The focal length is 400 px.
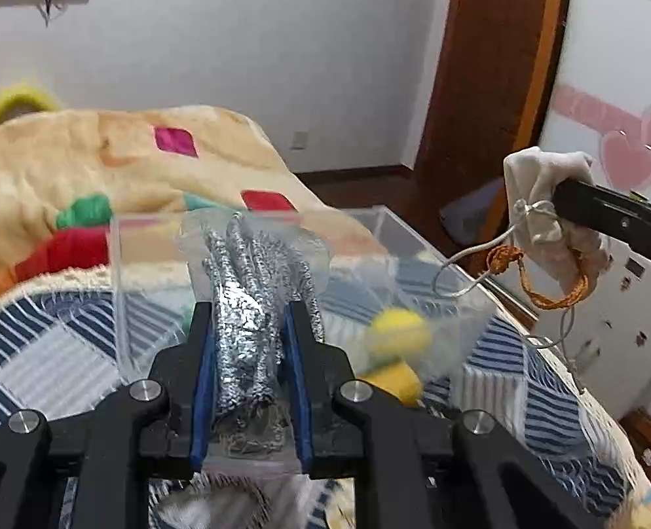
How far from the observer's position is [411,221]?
1.988m

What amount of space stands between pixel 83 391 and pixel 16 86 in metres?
1.384

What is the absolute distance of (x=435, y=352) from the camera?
0.280 metres

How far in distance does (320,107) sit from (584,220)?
189.6cm

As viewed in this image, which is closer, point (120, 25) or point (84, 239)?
point (84, 239)

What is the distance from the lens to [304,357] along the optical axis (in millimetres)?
89

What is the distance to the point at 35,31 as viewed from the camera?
36.56 inches

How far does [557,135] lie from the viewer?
1.149m

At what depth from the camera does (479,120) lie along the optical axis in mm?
1981

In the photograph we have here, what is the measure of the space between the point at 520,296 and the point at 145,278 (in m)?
1.414

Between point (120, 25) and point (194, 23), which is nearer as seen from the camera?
point (120, 25)

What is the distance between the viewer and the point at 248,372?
9.7cm

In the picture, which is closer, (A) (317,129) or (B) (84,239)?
(B) (84,239)

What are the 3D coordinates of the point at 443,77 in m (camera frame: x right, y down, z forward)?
(0.723, -1.042, 2.086)

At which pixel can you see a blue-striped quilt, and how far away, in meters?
[44,345], 0.235 meters

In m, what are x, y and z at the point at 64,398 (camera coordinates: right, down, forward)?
(-0.160, 0.092, 0.208)

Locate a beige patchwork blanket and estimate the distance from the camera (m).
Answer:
[120, 165], 0.610 m

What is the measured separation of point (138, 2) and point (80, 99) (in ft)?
1.408

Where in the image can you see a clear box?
(391, 234)

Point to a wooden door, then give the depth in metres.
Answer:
[502,19], 1.677 metres

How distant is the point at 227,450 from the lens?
98 mm

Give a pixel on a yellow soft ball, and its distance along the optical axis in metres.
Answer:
(401, 334), 0.238 metres
